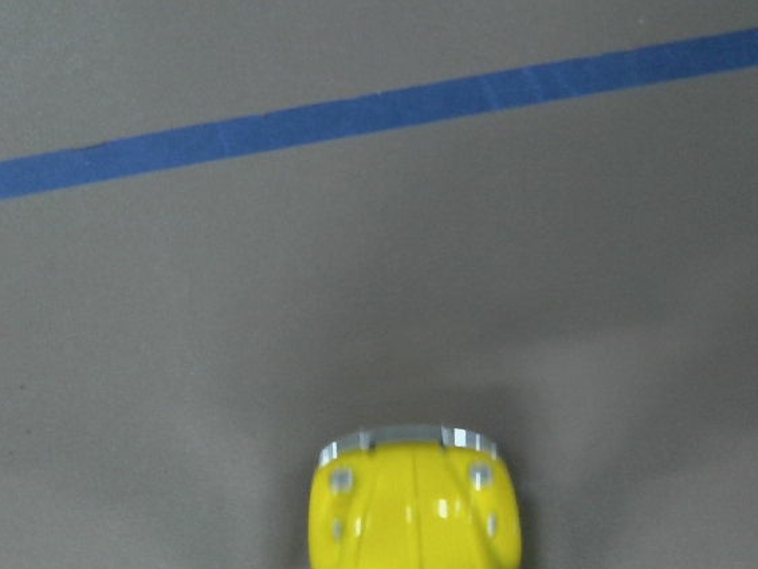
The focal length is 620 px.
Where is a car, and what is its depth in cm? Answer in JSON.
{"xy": [416, 505], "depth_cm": 13.5}
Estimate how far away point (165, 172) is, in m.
0.169
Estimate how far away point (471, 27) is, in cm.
17.0
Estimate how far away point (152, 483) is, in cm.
16.5
